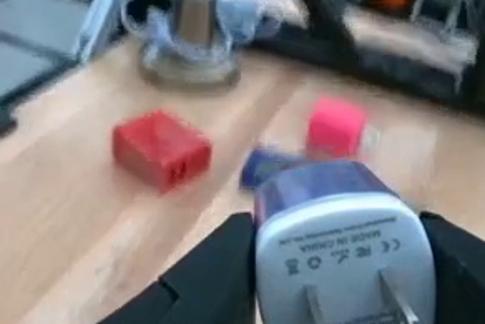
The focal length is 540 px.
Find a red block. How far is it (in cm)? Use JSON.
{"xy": [160, 148], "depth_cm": 36.5}
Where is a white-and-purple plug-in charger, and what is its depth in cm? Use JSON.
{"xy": [344, 268], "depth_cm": 8.7}
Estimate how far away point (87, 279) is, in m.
0.300
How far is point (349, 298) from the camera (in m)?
0.087
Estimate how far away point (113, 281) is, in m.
0.301
